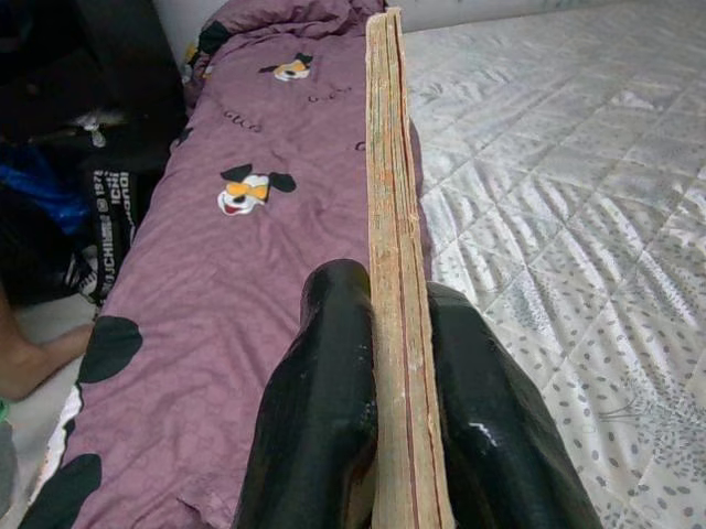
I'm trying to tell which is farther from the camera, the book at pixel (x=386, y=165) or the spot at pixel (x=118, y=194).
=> spot at pixel (x=118, y=194)
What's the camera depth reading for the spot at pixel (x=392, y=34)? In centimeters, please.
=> 14
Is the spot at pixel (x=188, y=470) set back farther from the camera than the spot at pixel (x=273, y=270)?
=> no
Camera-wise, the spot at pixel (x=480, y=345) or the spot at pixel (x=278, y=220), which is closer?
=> spot at pixel (x=480, y=345)
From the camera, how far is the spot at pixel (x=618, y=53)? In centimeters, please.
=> 95
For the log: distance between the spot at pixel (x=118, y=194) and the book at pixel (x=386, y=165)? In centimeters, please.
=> 104
